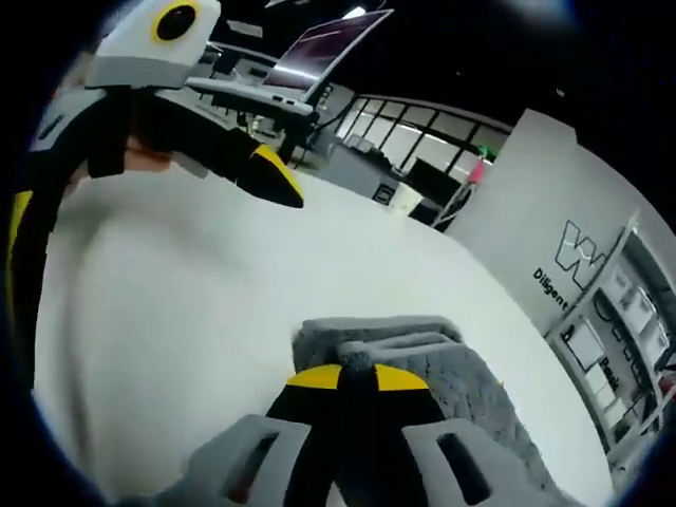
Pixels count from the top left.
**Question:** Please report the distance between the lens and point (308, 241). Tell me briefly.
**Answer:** It's about 9in away.

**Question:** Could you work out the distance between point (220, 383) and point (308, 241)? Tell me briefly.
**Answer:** Around 7in.

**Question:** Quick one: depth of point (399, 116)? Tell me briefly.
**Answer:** Looks like 165in.

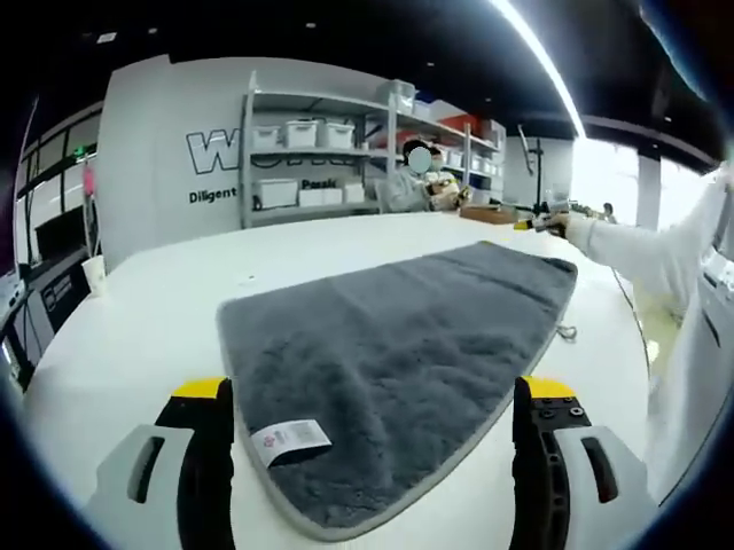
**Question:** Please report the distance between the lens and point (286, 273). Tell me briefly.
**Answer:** It's about 17in away.

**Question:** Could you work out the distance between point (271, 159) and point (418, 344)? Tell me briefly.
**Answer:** Around 106in.

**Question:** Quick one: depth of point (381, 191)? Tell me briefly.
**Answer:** Looks like 71in.

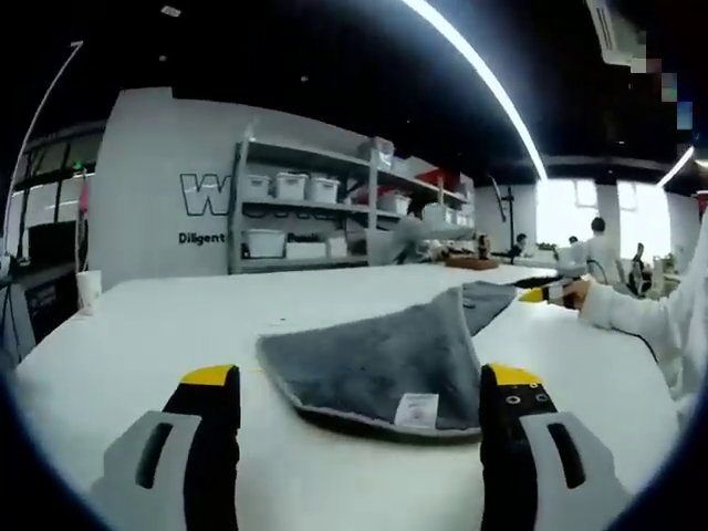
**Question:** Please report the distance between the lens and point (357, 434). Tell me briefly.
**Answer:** It's about 5in away.

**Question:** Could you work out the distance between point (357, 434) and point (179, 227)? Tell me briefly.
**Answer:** Around 96in.

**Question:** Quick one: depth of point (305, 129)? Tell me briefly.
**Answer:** Looks like 99in.

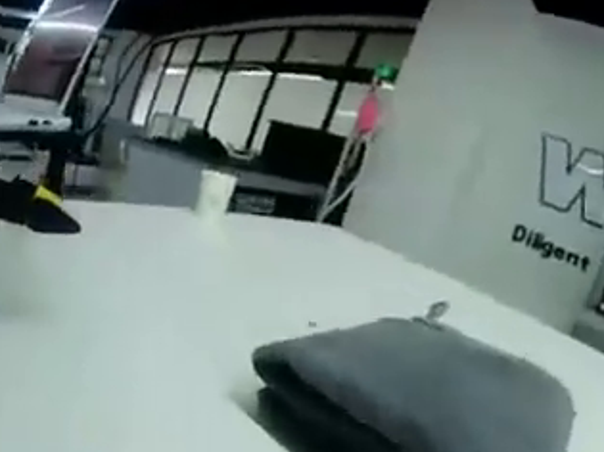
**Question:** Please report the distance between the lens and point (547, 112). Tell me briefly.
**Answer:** It's about 88in away.

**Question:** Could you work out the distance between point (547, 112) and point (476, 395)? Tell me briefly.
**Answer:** Around 104in.

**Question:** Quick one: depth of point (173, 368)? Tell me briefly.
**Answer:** Looks like 10in.

